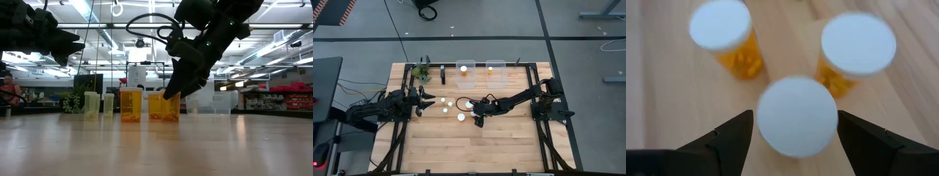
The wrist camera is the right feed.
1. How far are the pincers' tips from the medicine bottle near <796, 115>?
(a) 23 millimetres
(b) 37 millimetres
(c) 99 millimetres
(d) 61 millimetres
a
